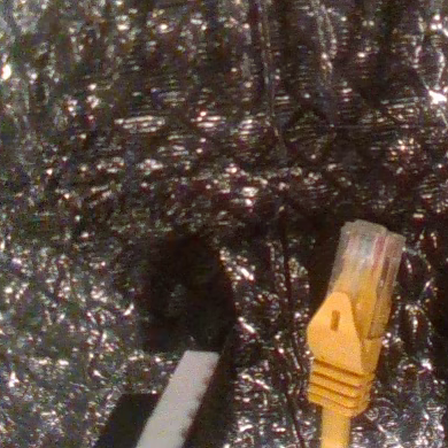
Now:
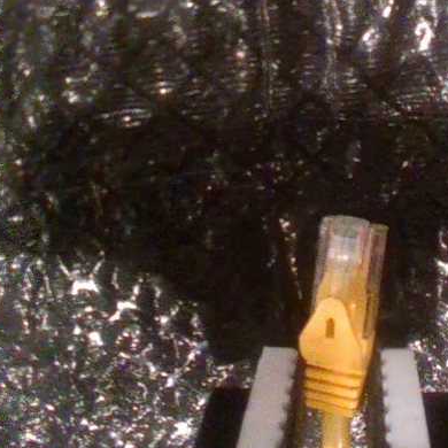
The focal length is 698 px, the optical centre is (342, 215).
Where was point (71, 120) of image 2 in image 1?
[95, 123]
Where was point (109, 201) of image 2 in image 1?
[126, 201]
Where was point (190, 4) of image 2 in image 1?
[200, 20]
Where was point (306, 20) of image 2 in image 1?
[302, 35]
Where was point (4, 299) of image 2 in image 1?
[27, 290]
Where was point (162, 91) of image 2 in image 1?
[175, 100]
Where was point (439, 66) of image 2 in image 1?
[427, 77]
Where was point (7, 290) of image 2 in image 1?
[32, 281]
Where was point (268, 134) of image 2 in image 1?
[271, 141]
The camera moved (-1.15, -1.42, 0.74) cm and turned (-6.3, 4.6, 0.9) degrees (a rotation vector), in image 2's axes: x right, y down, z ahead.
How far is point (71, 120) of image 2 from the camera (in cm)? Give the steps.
Same point in image 1: (95, 123)
Lens distortion: small
With the camera's turn undone = (95, 123) rotated by (6.3, -4.6, -0.9) degrees = (22, 44)
Shift in y = 44 − 120 = -76 px
Pixels from centre = 44 − 215 = -171 px
Depth = (focal length × move down − pixels from centre × move ahead) / shift = (698 × (-1.42) − (-171) × 0.74) / (-76) = (-991.16 − (-126.54)) / (-76) = -864.62 / (-76) = 11.4 cm
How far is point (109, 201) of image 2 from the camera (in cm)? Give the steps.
Same point in image 1: (126, 201)
Lens distortion: small
With the camera's turn undone = (126, 201) rotated by (6.3, -4.6, -0.9) degrees = (60, 126)
Shift in y = 126 − 201 = -75 px
Pixels from centre = 126 − 215 = -89 px
Depth = (focal length × move down − pixels from centre × move ahead) / shift = (698 × (-1.42) − (-89) × 0.74) / (-75) = (-991.16 − (-65.86)) / (-75) = -925.3 / (-75) = 12.3 cm
